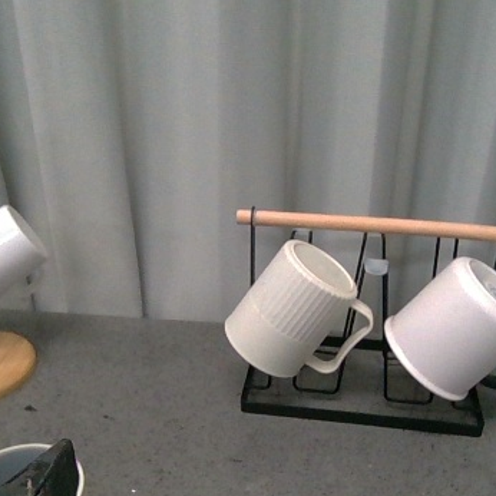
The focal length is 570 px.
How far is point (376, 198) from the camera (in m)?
0.597
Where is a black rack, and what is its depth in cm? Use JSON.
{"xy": [372, 390], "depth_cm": 56.6}
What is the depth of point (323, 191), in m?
0.611
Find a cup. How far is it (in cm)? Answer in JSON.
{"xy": [304, 291], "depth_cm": 45.5}
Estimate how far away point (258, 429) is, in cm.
52.3
